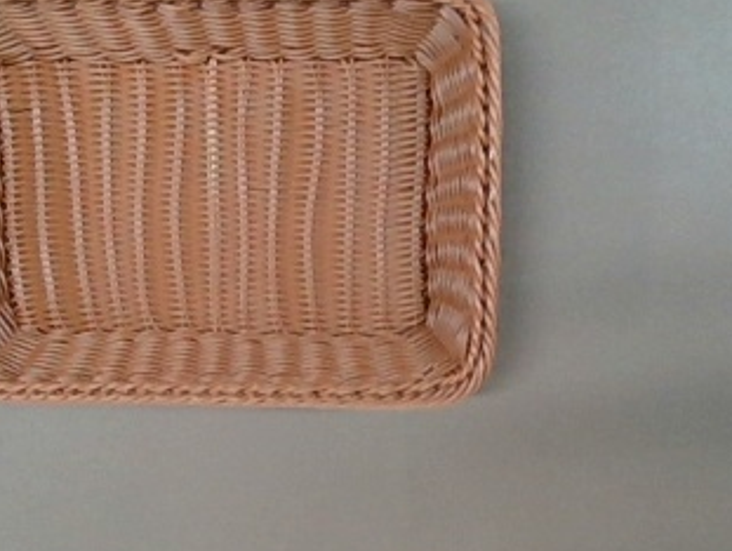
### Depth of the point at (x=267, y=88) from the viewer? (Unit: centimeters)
Estimated at 58.4 cm.

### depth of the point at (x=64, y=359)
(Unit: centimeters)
Approximately 56.7 cm.

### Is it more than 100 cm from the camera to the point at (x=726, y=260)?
no

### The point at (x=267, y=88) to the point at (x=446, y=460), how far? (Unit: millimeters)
About 269 mm.

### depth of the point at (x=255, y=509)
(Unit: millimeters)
It's about 610 mm away.

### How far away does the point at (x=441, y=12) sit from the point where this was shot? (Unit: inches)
21.1 in.

